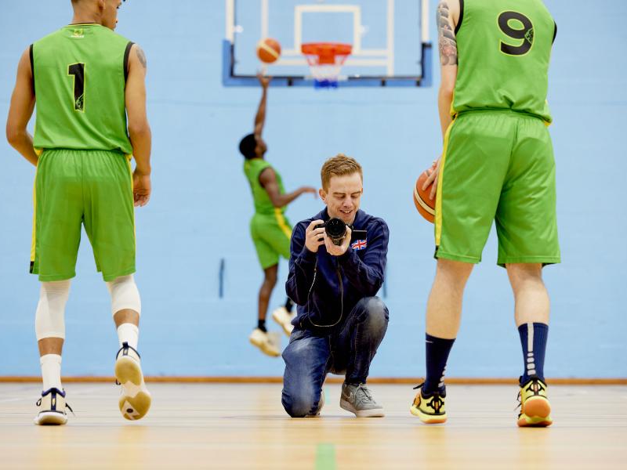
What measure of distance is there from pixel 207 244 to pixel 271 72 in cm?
157

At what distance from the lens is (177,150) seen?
15.8 metres

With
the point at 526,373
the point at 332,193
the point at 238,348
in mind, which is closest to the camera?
the point at 526,373

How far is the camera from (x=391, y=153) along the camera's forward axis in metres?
15.7

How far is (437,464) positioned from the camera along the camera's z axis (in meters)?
3.75

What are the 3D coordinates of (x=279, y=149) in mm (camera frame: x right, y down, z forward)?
(-295, -744, 15726)

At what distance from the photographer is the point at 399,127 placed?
15690 millimetres

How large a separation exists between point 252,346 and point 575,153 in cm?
324

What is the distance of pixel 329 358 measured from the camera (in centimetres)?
686

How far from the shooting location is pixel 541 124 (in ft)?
19.7

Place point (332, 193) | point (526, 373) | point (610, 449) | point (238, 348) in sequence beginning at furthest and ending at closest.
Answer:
point (238, 348)
point (332, 193)
point (526, 373)
point (610, 449)

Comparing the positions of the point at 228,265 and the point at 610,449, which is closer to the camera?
the point at 610,449

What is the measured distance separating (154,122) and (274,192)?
164cm

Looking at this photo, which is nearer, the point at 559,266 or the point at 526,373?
the point at 526,373

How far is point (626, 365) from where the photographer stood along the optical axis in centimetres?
1529

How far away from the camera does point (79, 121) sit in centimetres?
627

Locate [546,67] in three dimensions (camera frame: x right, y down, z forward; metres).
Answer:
(0.79, -0.56, 6.13)

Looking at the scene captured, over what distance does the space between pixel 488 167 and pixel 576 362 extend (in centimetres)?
984

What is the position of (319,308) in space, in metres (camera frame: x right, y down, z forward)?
(0.02, 0.27, 6.75)

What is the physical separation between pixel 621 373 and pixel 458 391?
3.11m

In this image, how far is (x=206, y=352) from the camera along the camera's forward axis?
1539 centimetres

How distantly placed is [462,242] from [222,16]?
1043 cm

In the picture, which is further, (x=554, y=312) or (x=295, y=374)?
(x=554, y=312)
